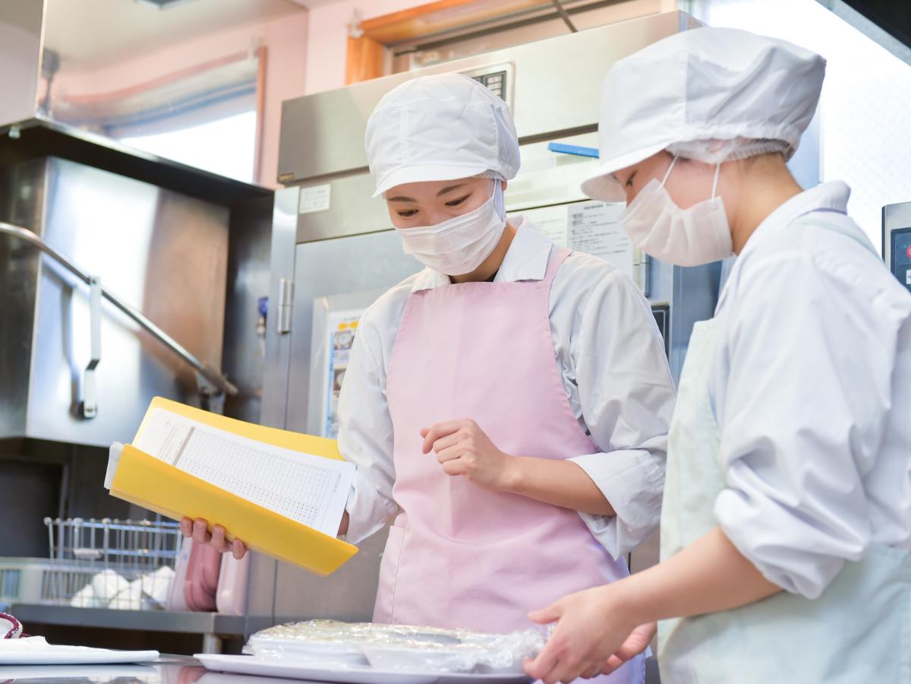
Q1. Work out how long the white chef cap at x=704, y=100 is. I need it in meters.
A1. My estimate is 0.24 metres.

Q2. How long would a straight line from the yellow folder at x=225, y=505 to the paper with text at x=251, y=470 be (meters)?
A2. Close to 0.19 metres.

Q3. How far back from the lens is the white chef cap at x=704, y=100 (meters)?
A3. 1.72 metres.

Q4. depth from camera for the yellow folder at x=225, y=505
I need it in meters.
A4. Its depth is about 1.97 metres.

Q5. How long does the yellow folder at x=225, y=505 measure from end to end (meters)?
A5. Best guess, 0.29 metres.

